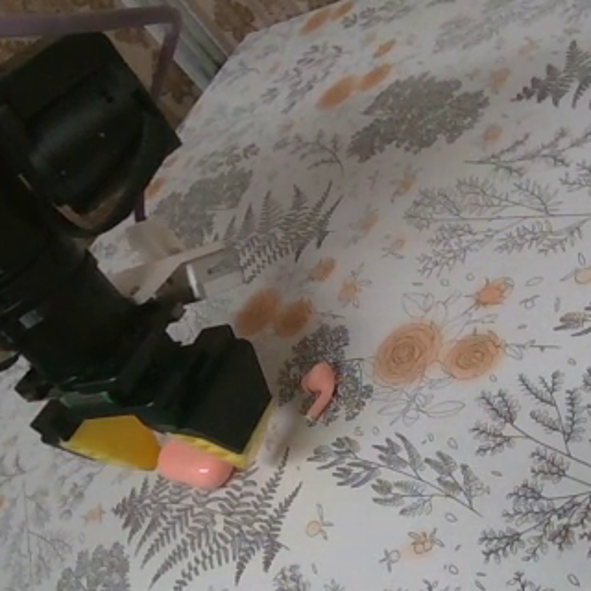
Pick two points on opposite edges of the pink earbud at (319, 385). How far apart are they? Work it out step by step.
True span ~ 2.7 cm
Edge pixels: (316, 365), (324, 412)
Span in the image = sqrt((324 - 316)**2 + (412 - 365)**2) = 48 px
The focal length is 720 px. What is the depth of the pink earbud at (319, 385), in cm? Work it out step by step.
Distance = focal length * true span / span in the image = 720 * 2.7 / 48 = 40.5 cm
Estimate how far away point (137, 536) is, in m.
0.441
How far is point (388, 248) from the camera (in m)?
0.450
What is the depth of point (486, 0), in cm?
55.6
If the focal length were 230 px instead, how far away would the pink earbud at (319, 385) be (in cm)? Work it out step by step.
Distance = focal length * true span / span in the image = 230 * 2.7 / 48 = 12.9 cm
